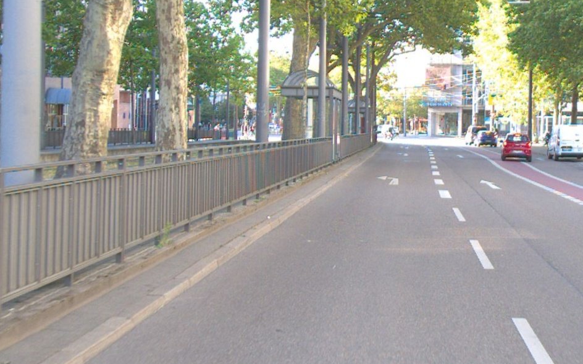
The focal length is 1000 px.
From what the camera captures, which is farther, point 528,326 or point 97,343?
point 528,326

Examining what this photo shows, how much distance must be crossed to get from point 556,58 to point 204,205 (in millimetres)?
66173

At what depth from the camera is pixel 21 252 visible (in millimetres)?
7058

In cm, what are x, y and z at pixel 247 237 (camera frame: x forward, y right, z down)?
(1349, -58, 71)

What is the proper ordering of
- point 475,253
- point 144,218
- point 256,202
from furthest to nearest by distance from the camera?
point 256,202 → point 475,253 → point 144,218

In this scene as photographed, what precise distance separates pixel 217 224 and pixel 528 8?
53.8m

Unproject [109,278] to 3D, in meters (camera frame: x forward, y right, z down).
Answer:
(9.15, -1.61, 0.81)

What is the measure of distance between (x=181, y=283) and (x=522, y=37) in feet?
198

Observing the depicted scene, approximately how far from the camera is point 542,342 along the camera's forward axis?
7.58 m

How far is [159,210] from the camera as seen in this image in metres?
10.8

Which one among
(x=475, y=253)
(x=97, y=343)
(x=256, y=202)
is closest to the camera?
(x=97, y=343)

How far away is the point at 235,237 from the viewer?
44.3 ft

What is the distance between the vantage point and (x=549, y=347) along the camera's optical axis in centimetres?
730

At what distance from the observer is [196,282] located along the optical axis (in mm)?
9845

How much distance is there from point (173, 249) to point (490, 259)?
13.0 ft

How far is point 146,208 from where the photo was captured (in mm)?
10246

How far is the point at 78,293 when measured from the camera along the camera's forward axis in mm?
8218

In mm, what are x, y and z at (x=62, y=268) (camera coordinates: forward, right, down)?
(7806, -1715, 617)

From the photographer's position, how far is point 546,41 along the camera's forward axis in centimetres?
6244

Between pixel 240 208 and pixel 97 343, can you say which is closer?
pixel 97 343

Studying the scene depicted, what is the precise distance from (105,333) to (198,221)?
5.25 metres

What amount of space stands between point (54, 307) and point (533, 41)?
59.9m

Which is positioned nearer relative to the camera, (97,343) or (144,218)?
(97,343)
